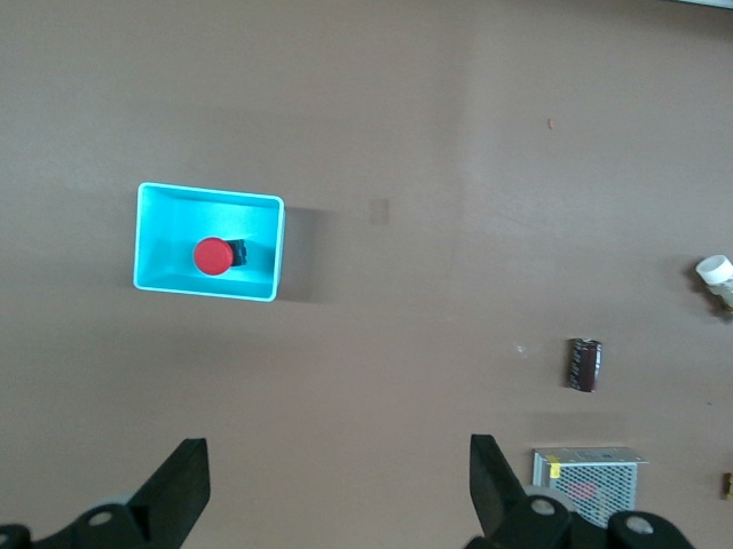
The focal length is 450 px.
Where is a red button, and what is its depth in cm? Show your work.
Pixel: (212, 254)
Opposite edges: (196, 264), (231, 247)
Size in the image = √((231 − 196)² + (264 − 247)²) = 39 px
Actual size ≈ 3.9 cm
Distance = focal length × actual size / size in the image = 450 × 3.9 / 39 = 45.0 cm
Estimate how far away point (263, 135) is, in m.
0.511
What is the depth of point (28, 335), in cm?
51.7
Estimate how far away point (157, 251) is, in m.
0.485
